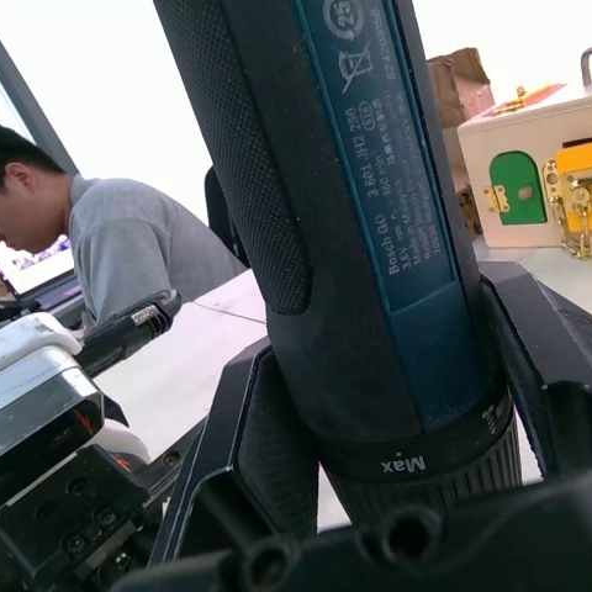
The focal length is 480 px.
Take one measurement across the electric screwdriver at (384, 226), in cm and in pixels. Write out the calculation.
Real span ~ 3.1 cm
Edges: (254, 271), (457, 202)
Apparent span = sqrt((457 - 254)**2 + (271 - 202)**2) = 214 px
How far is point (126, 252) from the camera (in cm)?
90.6
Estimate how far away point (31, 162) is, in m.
0.923
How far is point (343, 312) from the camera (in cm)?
6.7
